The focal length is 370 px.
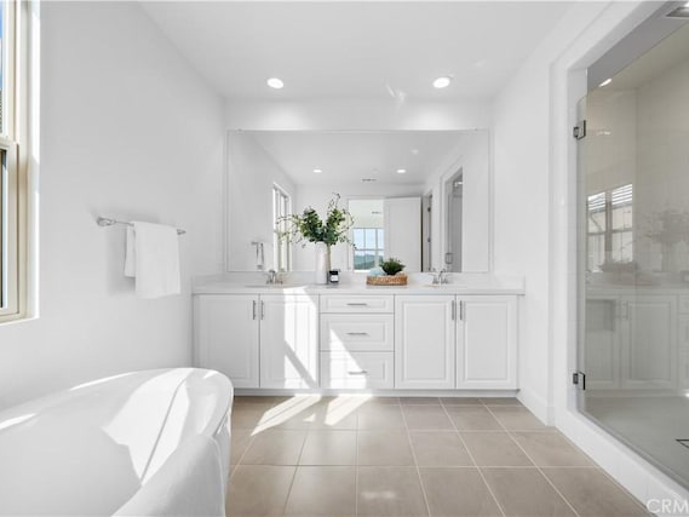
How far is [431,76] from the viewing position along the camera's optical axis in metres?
2.77

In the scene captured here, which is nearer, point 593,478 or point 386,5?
point 593,478

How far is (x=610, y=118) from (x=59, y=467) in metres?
2.71

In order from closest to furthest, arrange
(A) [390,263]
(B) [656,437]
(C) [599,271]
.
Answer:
(B) [656,437]
(C) [599,271]
(A) [390,263]

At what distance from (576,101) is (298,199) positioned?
2126 mm

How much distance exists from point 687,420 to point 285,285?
2647mm

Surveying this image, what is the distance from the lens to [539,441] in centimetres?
207

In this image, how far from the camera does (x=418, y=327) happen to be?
2.73 metres

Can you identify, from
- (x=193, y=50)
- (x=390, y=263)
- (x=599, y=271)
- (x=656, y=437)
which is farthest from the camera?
(x=390, y=263)

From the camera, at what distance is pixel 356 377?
2.76 meters

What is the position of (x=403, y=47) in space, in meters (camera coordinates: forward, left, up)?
(2.41, -0.39, 1.37)

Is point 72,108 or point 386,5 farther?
point 386,5

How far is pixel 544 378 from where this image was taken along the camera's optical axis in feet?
7.54

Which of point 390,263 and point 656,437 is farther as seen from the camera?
point 390,263

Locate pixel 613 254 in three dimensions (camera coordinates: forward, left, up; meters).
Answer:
(1.84, -1.37, 0.02)

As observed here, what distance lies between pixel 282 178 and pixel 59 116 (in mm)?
1838

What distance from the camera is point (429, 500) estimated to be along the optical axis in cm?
157

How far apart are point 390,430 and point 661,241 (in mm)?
1701

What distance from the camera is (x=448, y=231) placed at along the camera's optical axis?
3.17 meters

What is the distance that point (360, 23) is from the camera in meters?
2.19

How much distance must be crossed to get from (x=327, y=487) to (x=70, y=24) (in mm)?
2292

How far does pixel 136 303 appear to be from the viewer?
208cm

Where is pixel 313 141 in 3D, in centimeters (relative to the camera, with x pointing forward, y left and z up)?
(324, 27, 101)
